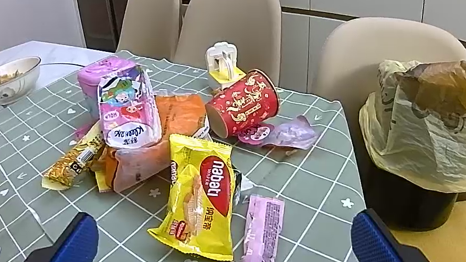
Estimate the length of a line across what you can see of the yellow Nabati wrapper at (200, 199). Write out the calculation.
Physical span ~ 11.6 cm
Opposite edges: (188, 254), (213, 141)
Span in the image = sqrt((213 - 188)**2 + (254 - 141)**2) = 116 px
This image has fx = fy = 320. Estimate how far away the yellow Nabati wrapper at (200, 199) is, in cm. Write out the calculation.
Distance from the camera = focal length * physical span / span in the image = 320 * 11.6 / 116 = 32.0 cm
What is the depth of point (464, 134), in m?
0.378
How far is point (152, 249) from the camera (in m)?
0.295
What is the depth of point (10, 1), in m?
1.611
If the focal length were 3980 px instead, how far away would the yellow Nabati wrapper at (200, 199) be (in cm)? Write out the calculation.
Distance from the camera = focal length * physical span / span in the image = 3980 * 11.6 / 116 = 398.0 cm
